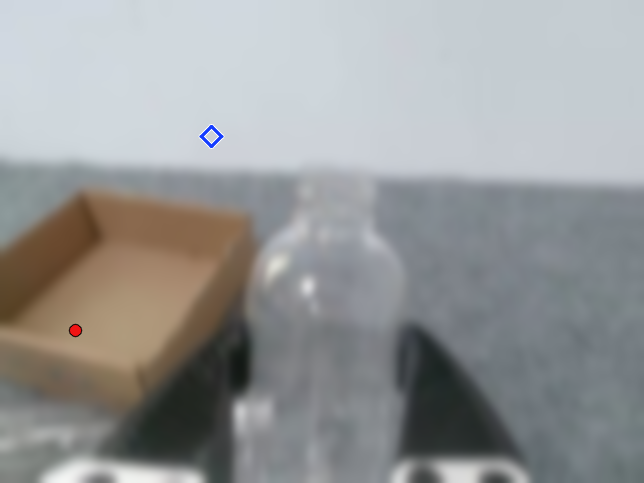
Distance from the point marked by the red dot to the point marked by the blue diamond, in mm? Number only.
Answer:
254
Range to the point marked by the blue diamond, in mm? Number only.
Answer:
511
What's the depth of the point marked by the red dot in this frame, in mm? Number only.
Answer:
351
